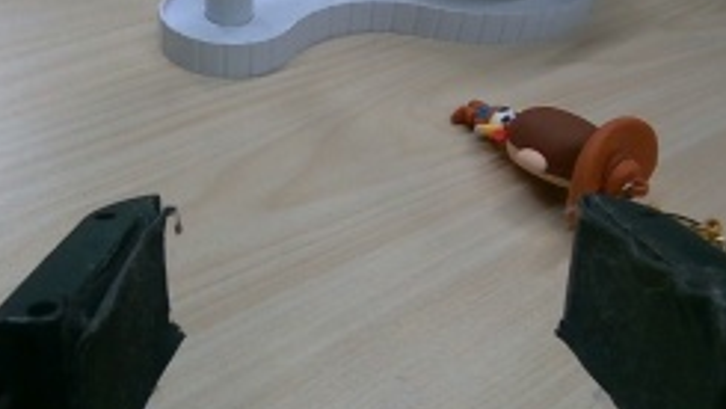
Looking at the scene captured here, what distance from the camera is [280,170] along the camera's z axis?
0.212m

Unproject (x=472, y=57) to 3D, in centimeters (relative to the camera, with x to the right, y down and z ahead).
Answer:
(4.8, -6.5, 28.5)

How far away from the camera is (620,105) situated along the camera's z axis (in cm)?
27.7

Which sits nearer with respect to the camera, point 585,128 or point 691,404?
point 691,404

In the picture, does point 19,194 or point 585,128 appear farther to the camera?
point 585,128

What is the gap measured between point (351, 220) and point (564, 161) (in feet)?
0.227

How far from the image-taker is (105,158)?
0.206 metres

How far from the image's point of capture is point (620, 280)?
0.087 metres

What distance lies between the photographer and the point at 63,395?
65 millimetres

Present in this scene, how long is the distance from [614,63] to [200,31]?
0.623 ft

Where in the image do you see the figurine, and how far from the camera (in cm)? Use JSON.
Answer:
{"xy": [558, 137], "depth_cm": 20.9}

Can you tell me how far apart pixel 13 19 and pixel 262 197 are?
0.501 ft

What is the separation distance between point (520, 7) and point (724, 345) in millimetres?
251

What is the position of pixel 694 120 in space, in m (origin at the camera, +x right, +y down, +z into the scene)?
(0.139, -0.036, 0.279)

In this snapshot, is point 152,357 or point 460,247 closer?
point 152,357

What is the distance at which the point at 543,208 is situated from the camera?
8.62 inches

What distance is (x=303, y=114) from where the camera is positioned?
0.778 feet

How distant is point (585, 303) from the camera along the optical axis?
0.097 metres
